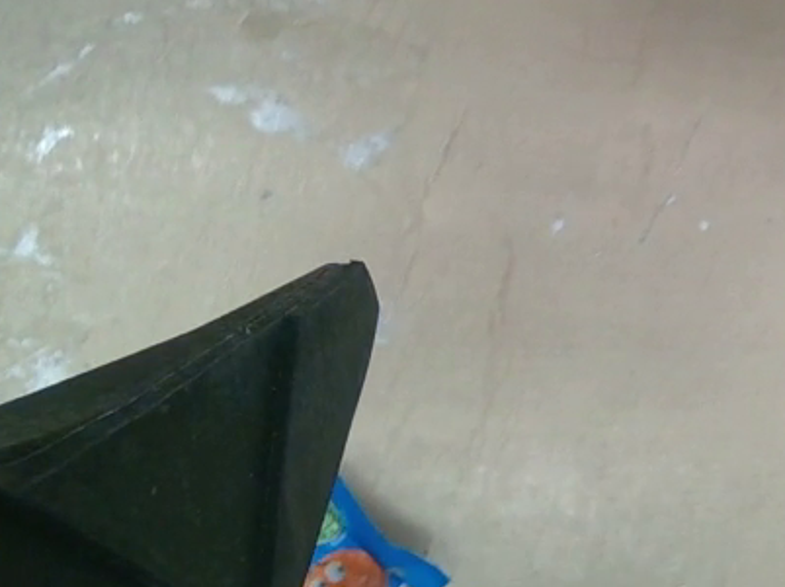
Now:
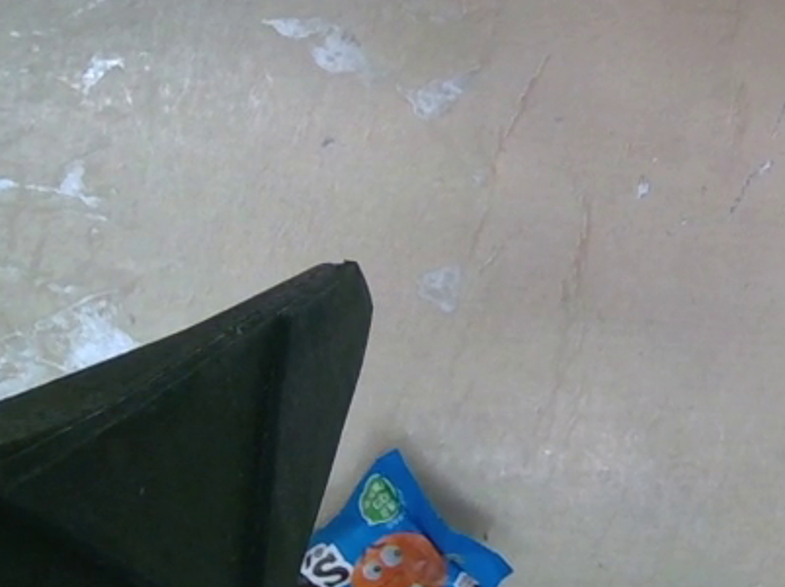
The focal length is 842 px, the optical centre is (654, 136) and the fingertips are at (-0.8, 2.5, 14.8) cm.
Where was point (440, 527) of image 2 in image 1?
[381, 543]
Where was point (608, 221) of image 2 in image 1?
[528, 255]
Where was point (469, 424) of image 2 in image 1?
[406, 447]
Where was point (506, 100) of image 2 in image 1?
[430, 150]
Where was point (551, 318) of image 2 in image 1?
[479, 346]
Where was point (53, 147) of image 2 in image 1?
[9, 212]
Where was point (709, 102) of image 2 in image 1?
[617, 143]
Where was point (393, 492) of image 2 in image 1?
[336, 513]
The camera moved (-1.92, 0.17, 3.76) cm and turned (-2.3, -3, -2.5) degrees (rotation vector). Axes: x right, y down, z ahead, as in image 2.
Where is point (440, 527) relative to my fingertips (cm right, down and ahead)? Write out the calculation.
Match in image 1: (381, 543)
Lens distortion: small
With the camera's turn undone = (381, 543) rotated by (2.3, 3, 2.5) degrees = (417, 485)
Disparity in y = 485 − 527 = -42 px
Pixels from centre = 485 − 136 = 349 px
Depth = (focal length × move down − pixels from centre × move ahead) ÷ disparity = (842 × 0.17 − 349 × 3.76) ÷ (-42) = (143.14 − 1312.24) ÷ (-42) = -1169.1 ÷ (-42) = 27.8 cm
Right of the camera ≈ -7.2 cm
Down from the camera ≈ 13.1 cm
Offset = (right, down, depth) − fingertips = (-7.2, 13.1, 27.8) − (-0.8, 2.5, 14.8) = (-6.4, 10.6, 13.0) cm
Would the fingertips close on that exact spot? no
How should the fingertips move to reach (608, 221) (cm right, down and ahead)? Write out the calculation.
Match in image 1: (528, 255)
Lens distortion: small
With the camera's turn undone = (528, 255) rotated by (2.3, 3, 2.5) degrees = (569, 215)
Disparity in x = 569 − 608 = -39 px
Pixels from centre = 569 − 654 = -85 px
Depth = (focal length × move right − pixels from centre × move ahead) ÷ disparity = (842 × (-1.92) − (-85) × 3.76) ÷ (-39) = (-1616.64 − (-319.6)) ÷ (-39) = -1297.04 ÷ (-39) = 33.3 cm
Right of the camera = (x − centre x) × depth ÷ focal length = (608 − 654) × 33.3 ÷ 842 = -1.8 cm
Down from the camera = (y − centre y) × depth ÷ focal length = (221 − 136) × 33.3 ÷ 842 = 3.4 cm
Offset = (right, down, depth) − fingertips = (-1.8, 3.4, 33.3) − (-0.8, 2.5, 14.8) = (-1.0, 0.9, 18.5) cm
Would the fingertips close on that exact spot? no
